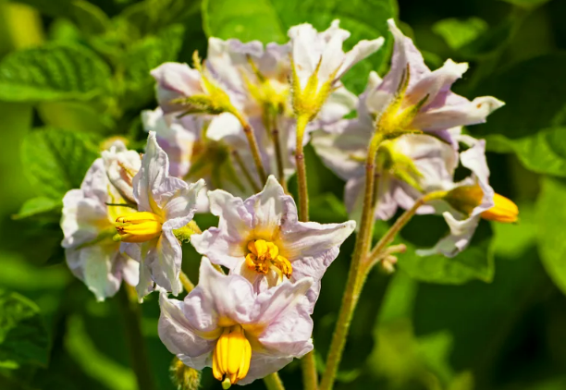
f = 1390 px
### Find the distance between the flower stalk near (301, 169) and the purple-tinged petal near (457, 114). Measure in cm. Roughly is fine. Don't use digits.
Three centimetres

### Estimate the distance that separates the yellow anther cone near (231, 356) and pixel (497, 162). Measure in cm. Roughly is fine. Don't use digits.
Thirteen centimetres

### What's the z-distance of the pale purple flower near (159, 220) from the camera, in cm? Roughly is fine. Don't use digits.
Twenty-two centimetres

### depth check: the flower cluster vs pixel (561, 323), which is farther
Pixel (561, 323)

### How much distance separates the camera from the green leaf near (444, 264), in cm? Roughly is fine. Don't use digits.
Twenty-six centimetres

### Along the viewing direction, how far away is the flower stalk near (301, 169), in cm? Roughly is fine. Don't use digits.
Twenty-three centimetres

### What's the as-the-crow-flies distance from the flower cluster near (253, 153) to the green leaf near (444, 264), in cm? Roughly is fine. Don't use digits.
Five centimetres

